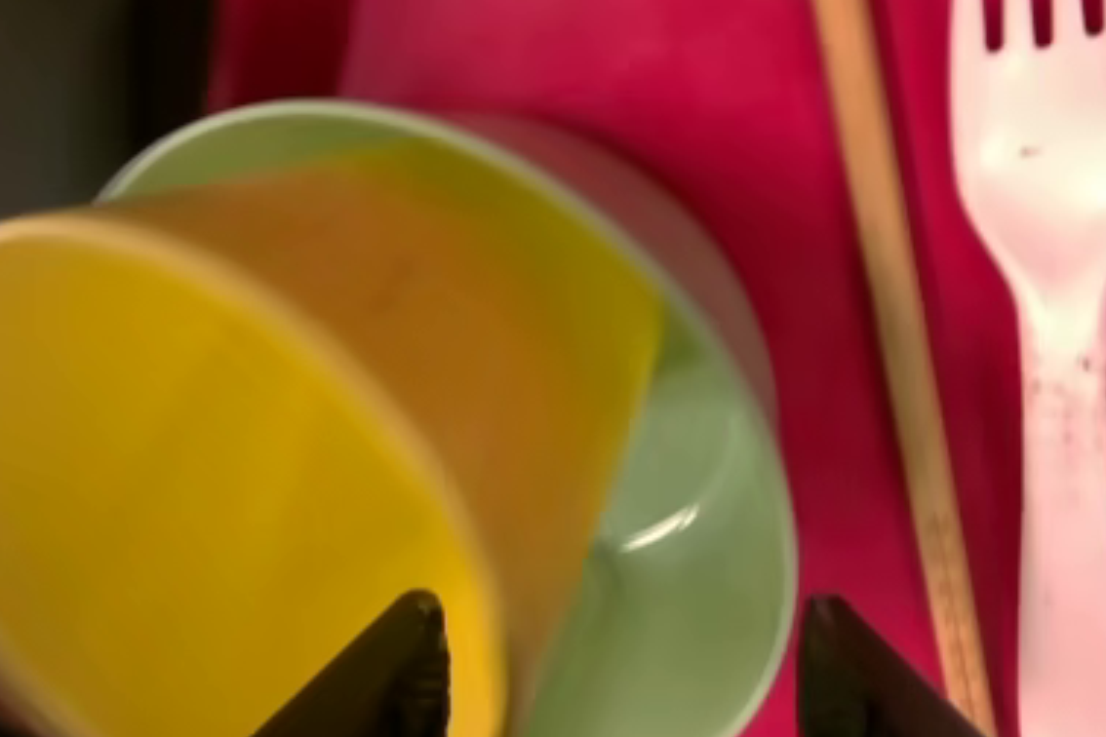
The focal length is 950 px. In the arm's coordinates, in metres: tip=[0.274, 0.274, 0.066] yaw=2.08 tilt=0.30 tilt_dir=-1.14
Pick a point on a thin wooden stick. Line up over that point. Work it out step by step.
Thin wooden stick: pixel (885, 244)
Going straight down, the gripper lands at: (734, 372)
Error right in the picture ~ 0.020 m
Error up in the picture ~ 0.020 m
Picture right, in the arm's axes = (cos(yaw), sin(yaw)) = (cos(2.08), sin(2.08)) = (-0.487, 0.873)
Picture up, in the arm's axes = (-sin(yaw), cos(yaw)) = (-0.873, -0.487)
Move = error right * picture right + error up * picture up = 0.020 * (-0.487, 0.873) + 0.020 * (-0.873, -0.487) = (-0.027, 0.008) m
New position = tip + move = (0.274, 0.274) + (-0.027, 0.008) = (0.247, 0.282) m
Distance to move = sqrt((-0.027)**2 + 0.008**2) = 0.028 m
Lined up before the move (within 0.02 m)? 0.028 >= 0.02, so no
